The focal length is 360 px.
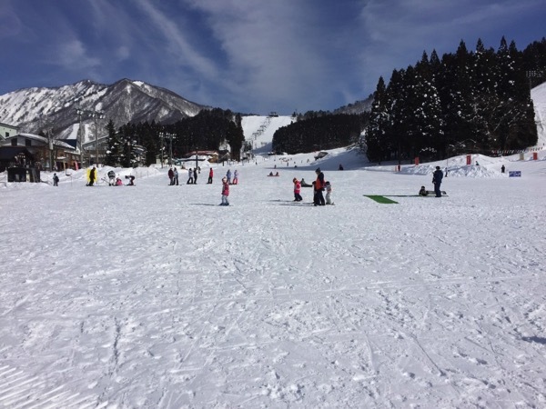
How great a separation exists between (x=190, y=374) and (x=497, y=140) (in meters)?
56.2

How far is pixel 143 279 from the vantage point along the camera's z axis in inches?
243

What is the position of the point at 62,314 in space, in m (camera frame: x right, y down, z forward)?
(-2.80, 1.46, 4.80)

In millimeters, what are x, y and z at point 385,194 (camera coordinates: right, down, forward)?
(6473, -603, 20781)

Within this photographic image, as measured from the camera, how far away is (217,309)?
4.94 meters

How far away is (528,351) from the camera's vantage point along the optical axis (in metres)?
3.82

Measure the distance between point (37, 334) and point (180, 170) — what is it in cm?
5432

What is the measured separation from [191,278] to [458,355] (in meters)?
4.19

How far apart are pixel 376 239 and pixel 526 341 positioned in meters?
5.17

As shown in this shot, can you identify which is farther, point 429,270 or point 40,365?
point 429,270

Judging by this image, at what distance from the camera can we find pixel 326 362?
3.64 meters

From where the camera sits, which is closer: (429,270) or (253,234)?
(429,270)

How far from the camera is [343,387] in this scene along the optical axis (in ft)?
10.6

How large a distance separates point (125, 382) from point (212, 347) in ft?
3.05

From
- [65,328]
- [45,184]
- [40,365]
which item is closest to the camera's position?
[40,365]

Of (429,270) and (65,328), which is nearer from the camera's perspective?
(65,328)

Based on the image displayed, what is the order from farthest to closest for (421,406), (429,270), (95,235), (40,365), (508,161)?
1. (508,161)
2. (95,235)
3. (429,270)
4. (40,365)
5. (421,406)

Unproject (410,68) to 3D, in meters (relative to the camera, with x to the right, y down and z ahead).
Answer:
(22.07, -21.78, 57.75)

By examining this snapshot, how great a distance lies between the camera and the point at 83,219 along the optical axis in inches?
488

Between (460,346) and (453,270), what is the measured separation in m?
2.93

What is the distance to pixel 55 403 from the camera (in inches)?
121

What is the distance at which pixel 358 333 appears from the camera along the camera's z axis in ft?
13.9

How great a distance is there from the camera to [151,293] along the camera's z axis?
5.54 meters
